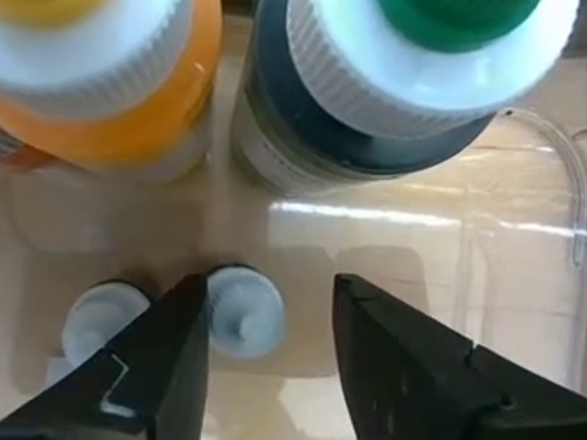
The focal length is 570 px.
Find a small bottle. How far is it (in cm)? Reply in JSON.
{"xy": [418, 2], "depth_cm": 5.0}
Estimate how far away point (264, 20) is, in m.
0.074
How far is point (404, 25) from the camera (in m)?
0.053
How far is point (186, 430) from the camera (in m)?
0.074
